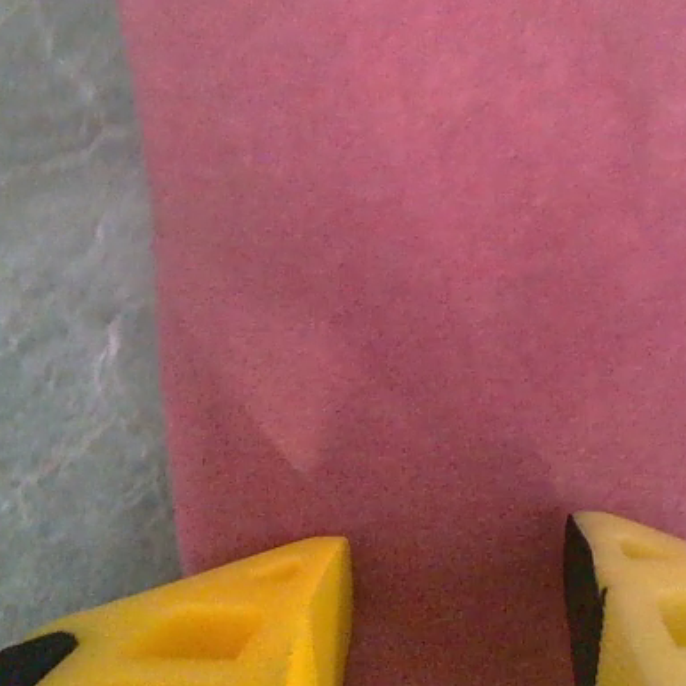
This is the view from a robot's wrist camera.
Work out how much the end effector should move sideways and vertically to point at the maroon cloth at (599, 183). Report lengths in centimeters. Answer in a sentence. The sideways and vertical offset from the gripper's axis to the maroon cloth at (599, 183) is 2.2 centimeters right and 3.9 centimeters up.
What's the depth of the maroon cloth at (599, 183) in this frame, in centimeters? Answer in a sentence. Along the camera's viewing axis, the maroon cloth at (599, 183) is 11.1 centimeters out.
